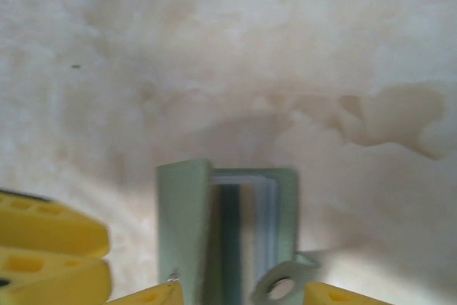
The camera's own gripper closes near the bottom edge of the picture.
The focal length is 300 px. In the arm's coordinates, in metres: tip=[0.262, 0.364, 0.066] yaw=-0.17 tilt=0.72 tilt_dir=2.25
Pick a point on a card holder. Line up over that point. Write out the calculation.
Card holder: pixel (228, 220)
Going straight down, the gripper lands at: (306, 259)
Error right in the picture ≈ -0.042 m
Error up in the picture ≈ 0.016 m
Picture right, in the arm's axes = (cos(yaw), sin(yaw)) = (cos(-0.17), sin(-0.17)) = (0.986, -0.169)
Picture up, in the arm's axes = (-sin(yaw), cos(yaw)) = (0.169, 0.986)
Move = error right * picture right + error up * picture up = -0.042 * (0.986, -0.169) + 0.016 * (0.169, 0.986) = (-0.039, 0.023) m
Goal = tip + move = (0.262, 0.364) + (-0.039, 0.023) = (0.223, 0.387) m
Distance to move = sqrt((-0.039)^2 + 0.023^2) = 0.045 m
Lined up before the move (within 0.02 m)? 0.045 >= 0.02, so no
